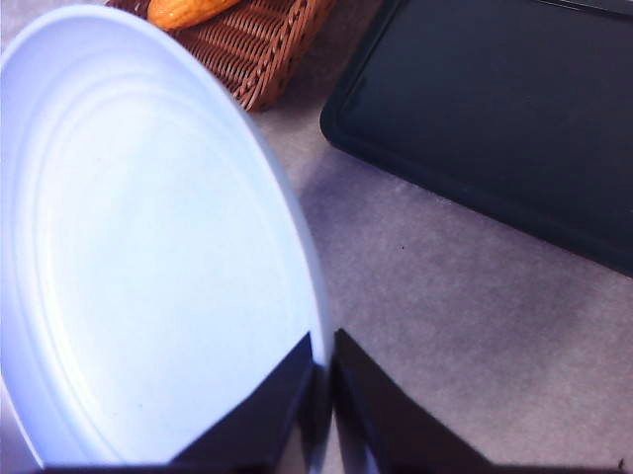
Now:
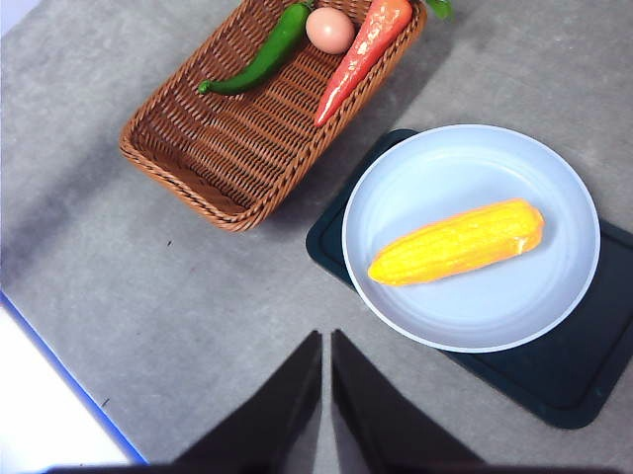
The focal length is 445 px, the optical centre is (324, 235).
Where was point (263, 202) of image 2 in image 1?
[257, 74]
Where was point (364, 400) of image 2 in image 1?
on the gripper
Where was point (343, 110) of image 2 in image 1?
out of view
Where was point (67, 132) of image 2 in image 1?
hidden
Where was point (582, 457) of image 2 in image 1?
out of view
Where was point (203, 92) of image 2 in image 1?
out of view
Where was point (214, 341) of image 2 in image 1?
hidden
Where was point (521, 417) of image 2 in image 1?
[618, 281]
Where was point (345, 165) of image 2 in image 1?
[356, 25]
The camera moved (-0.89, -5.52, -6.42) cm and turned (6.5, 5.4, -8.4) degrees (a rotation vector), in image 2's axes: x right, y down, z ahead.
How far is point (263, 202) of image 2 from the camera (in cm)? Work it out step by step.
Same point in image 1: (257, 74)
Lens distortion: small
Without the rotation = (257, 74) rotated by (-6.5, -5.4, 8.4) degrees = (237, 116)
Disparity in y = 116 - 202 = -86 px
Pixels from centre = 116 - 235 = -119 px
Depth = (focal length · move down - pixels from centre · move ahead) / disparity = (445 · (-5.52) - (-119) · (-6.42)) / (-86) = (-2456.4 - 763.98) / (-86) = -3220.38 / (-86) = 37.4 cm
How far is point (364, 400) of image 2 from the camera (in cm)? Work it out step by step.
Same point in image 1: it moves with the camera, so can't triangulate
Estimated depth ≈ 8.2 cm
